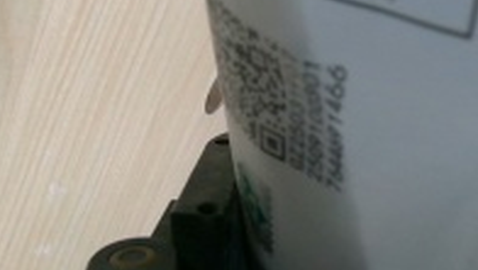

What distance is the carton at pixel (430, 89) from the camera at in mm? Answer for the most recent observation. About 50 millimetres.
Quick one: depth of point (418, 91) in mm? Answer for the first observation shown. About 51 millimetres.
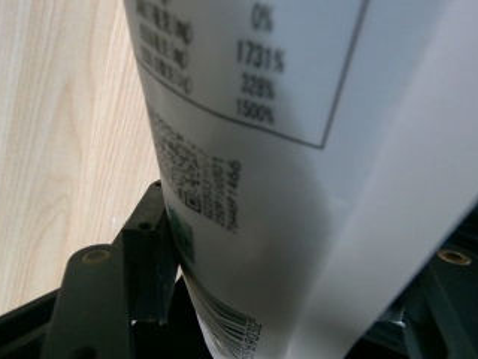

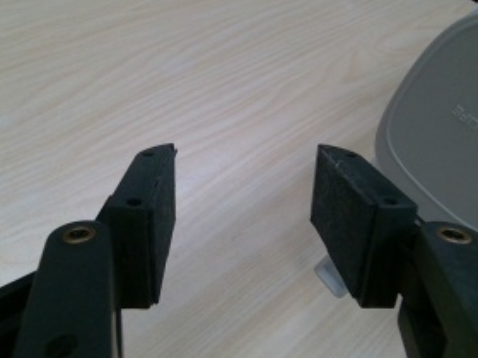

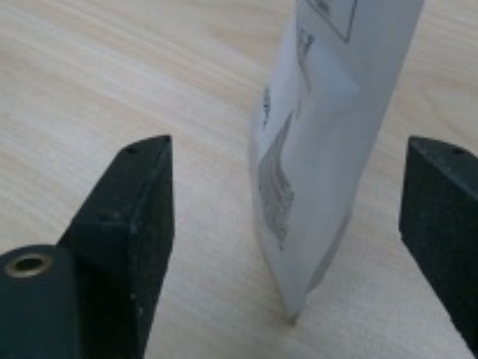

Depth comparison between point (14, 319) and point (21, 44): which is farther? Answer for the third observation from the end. Point (21, 44).
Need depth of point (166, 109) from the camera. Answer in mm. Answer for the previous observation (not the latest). About 298 millimetres.
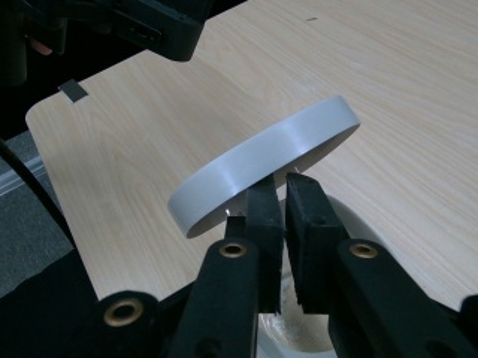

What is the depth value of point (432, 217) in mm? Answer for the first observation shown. About 59 millimetres.
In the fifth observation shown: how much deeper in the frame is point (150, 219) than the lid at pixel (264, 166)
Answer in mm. About 197 millimetres.
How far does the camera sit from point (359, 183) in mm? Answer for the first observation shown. About 60 millimetres.
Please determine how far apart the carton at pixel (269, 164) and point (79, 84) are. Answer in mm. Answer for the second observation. About 184 millimetres.
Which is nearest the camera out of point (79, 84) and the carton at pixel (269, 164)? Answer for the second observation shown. The carton at pixel (269, 164).
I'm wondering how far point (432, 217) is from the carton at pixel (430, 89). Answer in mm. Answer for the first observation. About 17 millimetres.
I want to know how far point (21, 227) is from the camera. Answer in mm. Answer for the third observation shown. About 223 millimetres.
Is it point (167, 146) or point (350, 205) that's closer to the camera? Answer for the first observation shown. Point (350, 205).
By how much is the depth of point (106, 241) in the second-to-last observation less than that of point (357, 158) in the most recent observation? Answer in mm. 225 millimetres.
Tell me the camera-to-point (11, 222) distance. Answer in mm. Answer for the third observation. About 223 millimetres.
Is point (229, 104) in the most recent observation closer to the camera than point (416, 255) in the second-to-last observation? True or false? False.
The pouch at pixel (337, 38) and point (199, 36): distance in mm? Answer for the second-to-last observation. About 139 millimetres.
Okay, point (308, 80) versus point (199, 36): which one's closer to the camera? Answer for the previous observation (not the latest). Point (308, 80).
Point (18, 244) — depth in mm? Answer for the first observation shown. About 297 millimetres.
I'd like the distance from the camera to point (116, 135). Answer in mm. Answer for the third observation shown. About 275 millimetres.
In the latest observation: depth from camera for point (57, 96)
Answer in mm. About 417 millimetres.
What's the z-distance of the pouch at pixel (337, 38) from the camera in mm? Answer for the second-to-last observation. About 77 millimetres.
